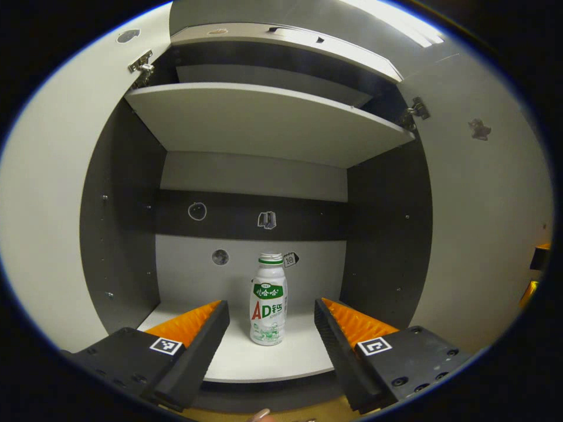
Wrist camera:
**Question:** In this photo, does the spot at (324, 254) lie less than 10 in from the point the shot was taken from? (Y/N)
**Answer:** N.

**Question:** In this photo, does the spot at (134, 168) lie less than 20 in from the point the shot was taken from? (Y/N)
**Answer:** Y.

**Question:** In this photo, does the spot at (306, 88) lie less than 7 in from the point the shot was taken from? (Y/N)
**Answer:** N.

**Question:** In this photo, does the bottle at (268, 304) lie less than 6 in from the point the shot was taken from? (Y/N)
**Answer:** N.

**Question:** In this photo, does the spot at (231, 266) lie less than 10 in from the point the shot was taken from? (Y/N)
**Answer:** N.

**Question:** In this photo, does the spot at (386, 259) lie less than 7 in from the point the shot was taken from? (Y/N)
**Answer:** N.

